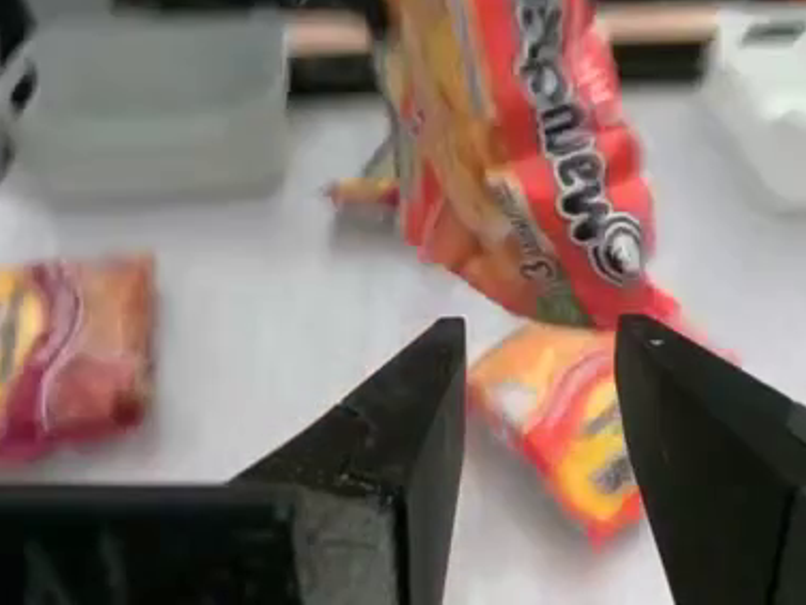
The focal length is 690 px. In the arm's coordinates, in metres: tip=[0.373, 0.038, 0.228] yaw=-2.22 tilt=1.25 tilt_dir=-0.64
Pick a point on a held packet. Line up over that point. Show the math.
Held packet: at (501, 73)
Where the gripper would land: below the picture
Error right in the picture ≈ -0.004 m
Error up in the picture ≈ 0.037 m
Picture right, in the arm's axes = (cos(yaw), sin(yaw)) = (cos(-2.22), sin(-2.22)) = (-0.605, -0.797)
Picture up, in the arm's axes = (-sin(yaw), cos(yaw)) = (0.797, -0.605)
Move = error right × picture right + error up × picture up = -0.004 × (-0.605, -0.797) + 0.037 × (0.797, -0.605) = (0.032, -0.019) m
Goal = tip + move = (0.373, 0.038) + (0.032, -0.019) = (0.405, 0.019) m
Length of the move = √(0.032² + (-0.019)²) = 0.037 m
Lined up to begin with (within 0.02 m)? 0.037 ≥ 0.02, so no
